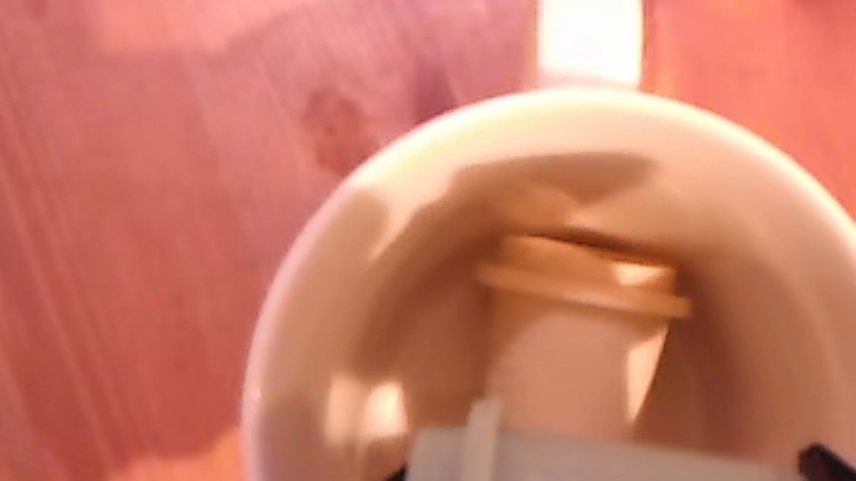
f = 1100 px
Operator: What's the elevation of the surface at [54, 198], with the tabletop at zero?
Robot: 0.0cm.
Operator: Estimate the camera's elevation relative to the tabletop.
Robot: 21.2cm.
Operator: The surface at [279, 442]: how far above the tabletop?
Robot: 7.5cm.
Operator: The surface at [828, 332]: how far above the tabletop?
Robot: 6.7cm.
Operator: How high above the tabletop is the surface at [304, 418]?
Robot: 7.0cm.
